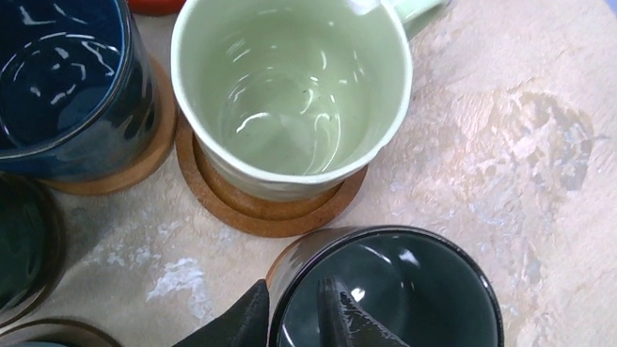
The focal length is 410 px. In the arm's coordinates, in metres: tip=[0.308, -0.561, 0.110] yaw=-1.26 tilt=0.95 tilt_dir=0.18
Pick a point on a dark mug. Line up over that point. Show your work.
Dark mug: pixel (37, 103)
Spot straight below the gripper: (280, 275)
Gap right in the picture: about -0.127 m
Gap up in the picture: about 0.088 m
Picture right, in the arm's axes = (cos(yaw), sin(yaw)) = (cos(-1.26), sin(-1.26)) = (0.306, -0.952)
Picture up, in the arm's axes = (-sin(yaw), cos(yaw)) = (0.952, 0.306)
Move = gap right * picture right + gap up * picture up = -0.127 * (0.306, -0.952) + 0.088 * (0.952, 0.306) = (0.045, 0.148) m
New position = tip + move = (0.308, -0.561) + (0.045, 0.148) = (0.353, -0.413) m
Length of the move = sqrt(0.045^2 + 0.148^2) = 0.155 m
Lined up to begin with (within 0.02 m)? 0.155 >= 0.02, so no
